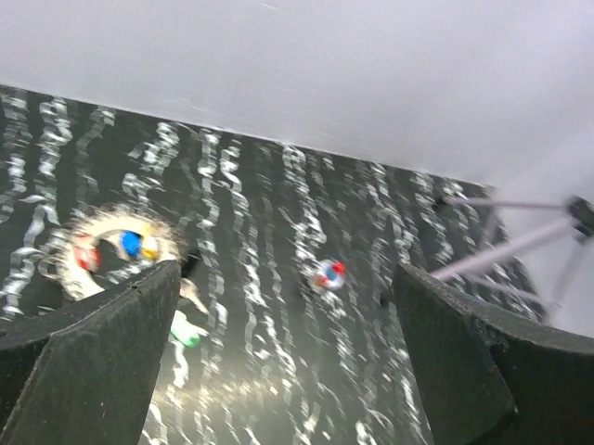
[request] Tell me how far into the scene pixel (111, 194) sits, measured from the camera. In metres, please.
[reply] Somewhere near 0.509 m.
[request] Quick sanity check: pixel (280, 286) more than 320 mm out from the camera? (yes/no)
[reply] Yes.
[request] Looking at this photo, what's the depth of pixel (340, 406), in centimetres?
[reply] Looks like 49.8 cm.
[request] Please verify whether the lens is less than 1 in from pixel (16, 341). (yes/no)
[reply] No.
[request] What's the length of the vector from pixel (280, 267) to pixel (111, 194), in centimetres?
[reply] The distance is about 26.8 cm.
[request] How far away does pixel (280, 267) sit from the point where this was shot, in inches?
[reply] That's 22.4 in.
